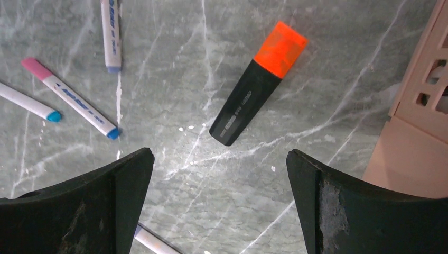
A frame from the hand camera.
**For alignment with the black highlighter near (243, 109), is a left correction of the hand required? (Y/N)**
N

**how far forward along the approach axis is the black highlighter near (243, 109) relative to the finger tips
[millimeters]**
46 millimeters

